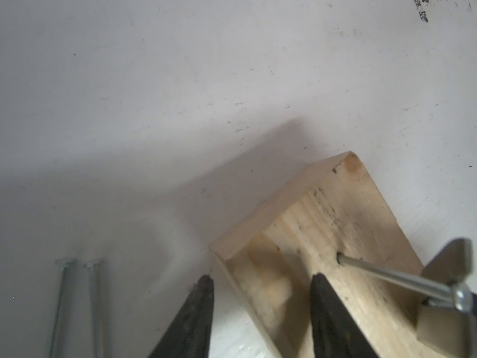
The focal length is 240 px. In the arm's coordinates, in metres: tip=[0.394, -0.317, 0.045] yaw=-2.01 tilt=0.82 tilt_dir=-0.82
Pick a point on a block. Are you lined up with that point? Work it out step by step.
Block: at (345, 206)
Where the gripper would land if lowered straight down: (259, 285)
Gap right in the image ~ 0.039 m
Gap up in the image ~ 0.028 m
Image right, in the arm's axes = (cos(yaw), sin(yaw)) = (cos(-2.01), sin(-2.01)) = (-0.425, -0.905)
Image up, in the arm's axes = (-sin(yaw), cos(yaw)) = (0.905, -0.425)
Move = gap right * image right + gap up * image up = 0.039 * (-0.425, -0.905) + 0.028 * (0.905, -0.425) = (0.009, -0.047) m
Target = tip + move = (0.394, -0.317) + (0.009, -0.047) = (0.403, -0.364) m
Length of the move = sqrt(0.009**2 + (-0.047)**2) = 0.048 m
Lined up (within 0.02 m)? 0.048 >= 0.02, so no
